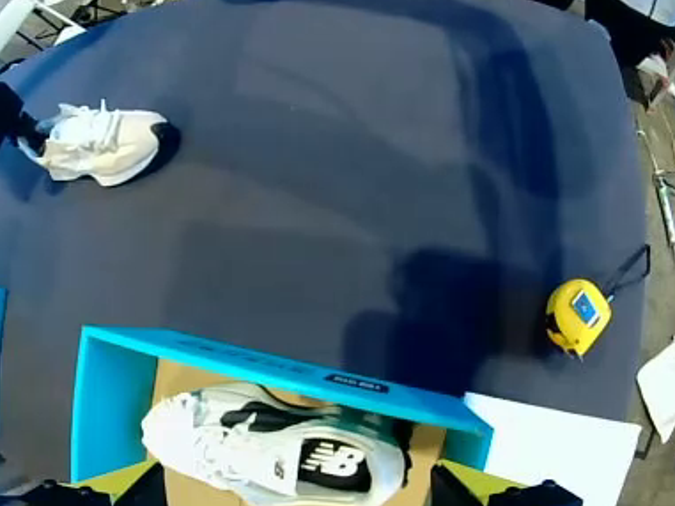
Q: For the spot at 123,61 and the spot at 45,275, how much farther from the camera is the first?
A: 0.088m.
Q: For the spot at 160,39 and the spot at 25,338, how much farther from the camera is the first?
A: 0.098m.
Q: i need the depth for the spot at 89,122
A: 0.437m.
Q: is the spot at 225,241 further away than 0.28m from cam
(yes/no)
A: Yes.
Q: What is the depth value of the spot at 34,287?
A: 0.490m.
